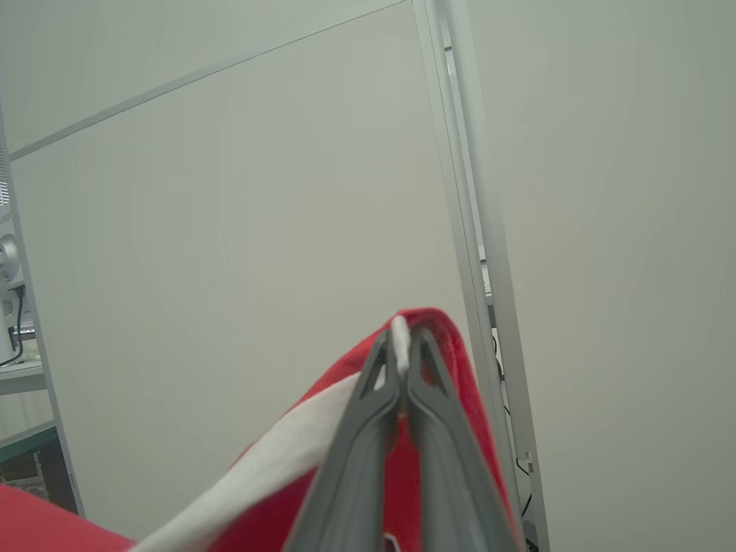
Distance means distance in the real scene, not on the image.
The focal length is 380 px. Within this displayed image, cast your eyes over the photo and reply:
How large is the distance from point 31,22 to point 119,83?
297 millimetres

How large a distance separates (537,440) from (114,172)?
0.937 metres

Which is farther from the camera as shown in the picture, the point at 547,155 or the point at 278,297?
the point at 278,297

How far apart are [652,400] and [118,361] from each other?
0.992 metres

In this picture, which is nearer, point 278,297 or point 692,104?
point 692,104

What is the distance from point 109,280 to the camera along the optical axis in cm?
82.3

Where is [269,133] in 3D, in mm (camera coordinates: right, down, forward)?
(-171, -249, 700)

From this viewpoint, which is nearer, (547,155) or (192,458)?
(547,155)

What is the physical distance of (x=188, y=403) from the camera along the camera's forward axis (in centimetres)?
77.0

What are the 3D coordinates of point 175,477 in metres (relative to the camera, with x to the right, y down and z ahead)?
(-0.404, 0.422, 0.787)

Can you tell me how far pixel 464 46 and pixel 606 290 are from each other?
0.428 meters

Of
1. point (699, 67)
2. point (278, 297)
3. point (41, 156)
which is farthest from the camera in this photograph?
point (41, 156)

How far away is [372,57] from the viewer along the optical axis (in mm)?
641

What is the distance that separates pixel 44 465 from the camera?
4.308 ft

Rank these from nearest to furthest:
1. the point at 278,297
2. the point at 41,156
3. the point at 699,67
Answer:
1. the point at 699,67
2. the point at 278,297
3. the point at 41,156

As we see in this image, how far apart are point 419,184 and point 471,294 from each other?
0.645 feet

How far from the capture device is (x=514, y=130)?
0.572 meters

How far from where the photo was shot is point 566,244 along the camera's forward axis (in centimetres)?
54.4

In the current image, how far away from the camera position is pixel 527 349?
1.862ft

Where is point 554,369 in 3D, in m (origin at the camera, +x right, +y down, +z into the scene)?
(0.288, 0.145, 0.550)

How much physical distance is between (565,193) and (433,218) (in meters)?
0.200

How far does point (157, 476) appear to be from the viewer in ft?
2.632

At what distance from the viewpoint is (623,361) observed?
0.512 meters
